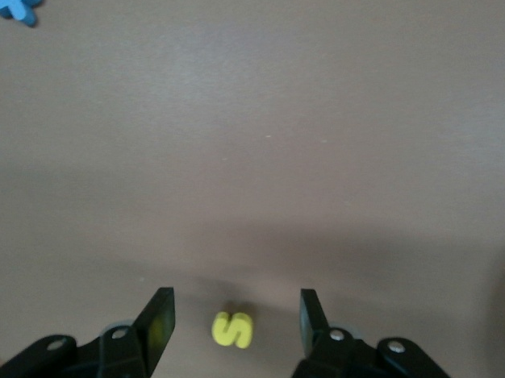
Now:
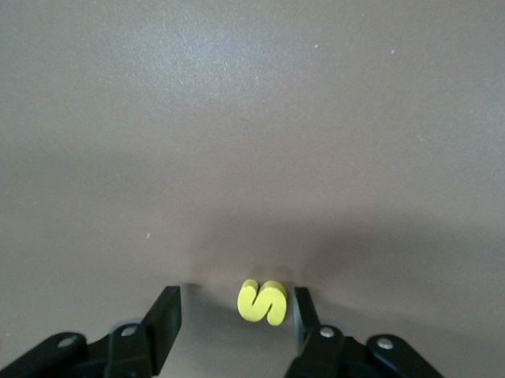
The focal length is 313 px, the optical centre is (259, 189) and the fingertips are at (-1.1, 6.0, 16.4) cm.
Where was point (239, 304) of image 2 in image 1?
[213, 330]
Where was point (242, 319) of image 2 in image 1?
[217, 343]
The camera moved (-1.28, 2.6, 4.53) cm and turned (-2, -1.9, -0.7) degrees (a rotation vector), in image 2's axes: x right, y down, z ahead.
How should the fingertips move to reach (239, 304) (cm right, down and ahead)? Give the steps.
Match in image 1: (213, 330)
Lens distortion: small
With the camera's turn undone = (213, 330) rotated by (2, 1.9, 0.7) degrees = (223, 316)
Parallax in x = 223 − 239 = -16 px
Pixels from centre = 223 − 259 = -36 px
Depth = (focal length × move right − pixels from centre × move ahead) ÷ parallax = (313 × (-1.28) − (-36) × 4.53) ÷ (-16) = (-400.64 − (-163.08)) ÷ (-16) = -237.56 ÷ (-16) = 14.8 cm
Right of the camera = (x − centre x) × depth ÷ focal length = (239 − 259) × 14.8 ÷ 313 = -0.9 cm
Down from the camera = (y − centre y) × depth ÷ focal length = (304 − 189) × 14.8 ÷ 313 = 5.4 cm
From the fingertips = (right, down, depth) − fingertips = (-0.9, 5.4, 14.8) − (-1.1, 6.0, 16.4) = (0.2, -0.6, -1.6) cm
Between the fingers? yes
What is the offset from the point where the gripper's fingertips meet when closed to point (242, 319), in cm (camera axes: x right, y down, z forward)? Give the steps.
Match in image 1: (217, 343)
Lens distortion: small
With the camera's turn undone = (217, 343) rotated by (2, 1.9, 0.7) degrees = (226, 329)
Parallax in x = 226 − 242 = -16 px
Pixels from centre = 226 − 259 = -33 px
Depth = (focal length × move right − pixels from centre × move ahead) ÷ parallax = (313 × (-1.28) − (-33) × 4.53) ÷ (-16) = (-400.64 − (-149.49)) ÷ (-16) = -251.15 ÷ (-16) = 15.7 cm
Right of the camera = (x − centre x) × depth ÷ focal length = (242 − 259) × 15.7 ÷ 313 = -0.9 cm
Down from the camera = (y − centre y) × depth ÷ focal length = (319 − 189) × 15.7 ÷ 313 = 6.5 cm
From the fingertips = (right, down, depth) − fingertips = (-0.9, 6.5, 15.7) − (-1.1, 6.0, 16.4) = (0.2, 0.5, -0.7) cm
Between the fingers? yes
